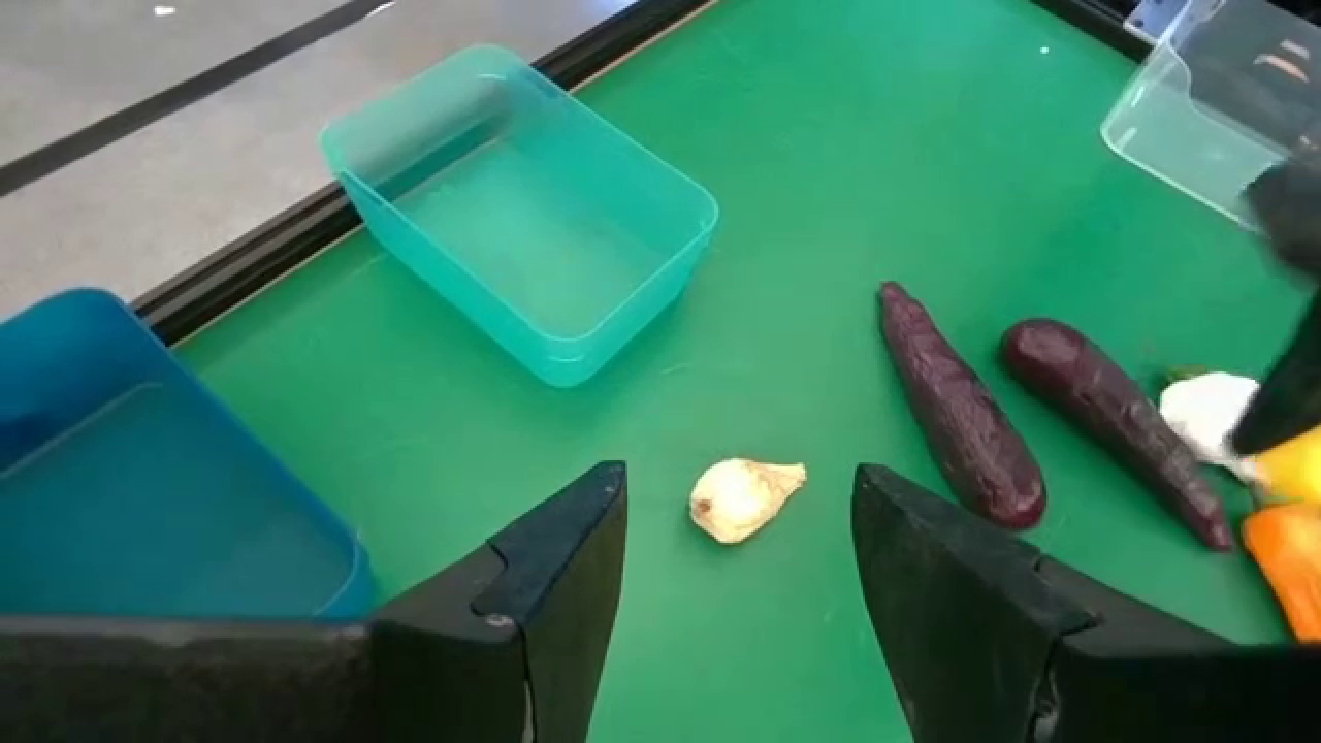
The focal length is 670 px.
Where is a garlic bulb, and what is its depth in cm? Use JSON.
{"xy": [746, 488], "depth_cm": 31.4}
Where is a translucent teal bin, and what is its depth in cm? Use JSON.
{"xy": [529, 209], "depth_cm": 41.0}
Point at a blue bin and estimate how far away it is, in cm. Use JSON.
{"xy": [162, 525], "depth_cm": 29.3}
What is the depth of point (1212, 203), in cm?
51.5
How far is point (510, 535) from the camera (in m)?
0.077
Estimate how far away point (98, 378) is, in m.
0.302
